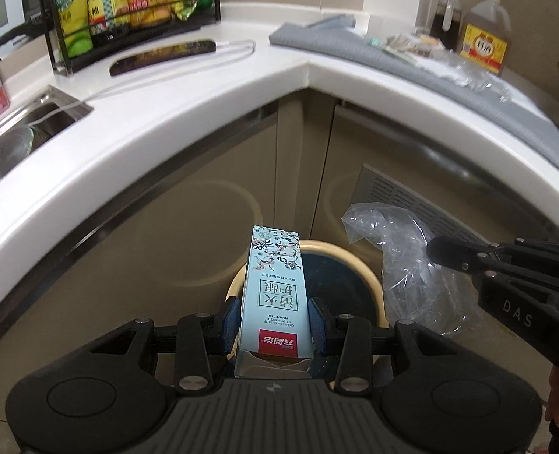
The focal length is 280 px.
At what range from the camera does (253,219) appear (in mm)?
436

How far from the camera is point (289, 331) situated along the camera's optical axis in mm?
133

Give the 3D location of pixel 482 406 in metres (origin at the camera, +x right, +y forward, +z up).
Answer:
(0.047, 0.040, -0.041)

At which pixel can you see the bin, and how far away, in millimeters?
(344,289), 548 millimeters

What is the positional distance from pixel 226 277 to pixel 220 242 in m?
0.096

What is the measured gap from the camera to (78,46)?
1.111 feet

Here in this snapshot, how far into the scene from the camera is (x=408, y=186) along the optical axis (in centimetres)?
35.5

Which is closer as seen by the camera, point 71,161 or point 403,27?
point 71,161

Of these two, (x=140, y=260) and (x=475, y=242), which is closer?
(x=140, y=260)

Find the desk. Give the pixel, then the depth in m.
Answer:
(194, 112), 0.221 m

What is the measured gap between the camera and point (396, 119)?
287 mm

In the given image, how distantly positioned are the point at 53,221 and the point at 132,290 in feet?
0.477

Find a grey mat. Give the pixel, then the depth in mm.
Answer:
(411, 68), 287 mm

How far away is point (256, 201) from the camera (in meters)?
0.412

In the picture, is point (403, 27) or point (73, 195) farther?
point (403, 27)

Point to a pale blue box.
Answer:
(275, 293)

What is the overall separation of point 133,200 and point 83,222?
52 mm

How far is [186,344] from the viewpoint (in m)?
0.076

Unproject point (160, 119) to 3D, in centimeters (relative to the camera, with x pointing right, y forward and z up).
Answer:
(-9.9, 20.2, 9.1)

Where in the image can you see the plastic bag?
(403, 263)

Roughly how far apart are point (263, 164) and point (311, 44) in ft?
0.638

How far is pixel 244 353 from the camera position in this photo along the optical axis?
0.400ft
